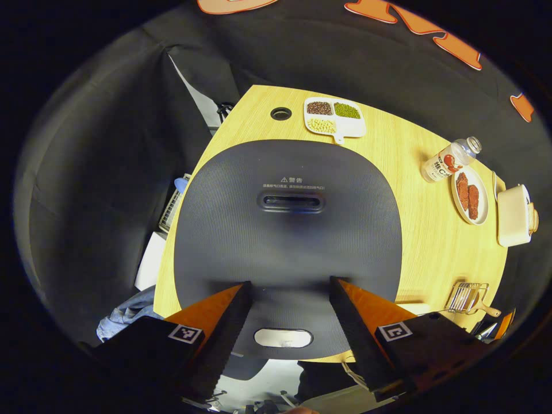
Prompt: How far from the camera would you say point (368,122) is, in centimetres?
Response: about 41.8 centimetres

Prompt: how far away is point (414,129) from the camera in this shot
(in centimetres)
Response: about 40.5 centimetres

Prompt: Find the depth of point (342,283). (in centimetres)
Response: about 13.4 centimetres

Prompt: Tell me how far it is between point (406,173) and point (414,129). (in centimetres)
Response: about 21.6 centimetres

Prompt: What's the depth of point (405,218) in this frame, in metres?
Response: about 0.338 metres

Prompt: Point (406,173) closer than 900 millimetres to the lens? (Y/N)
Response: Y

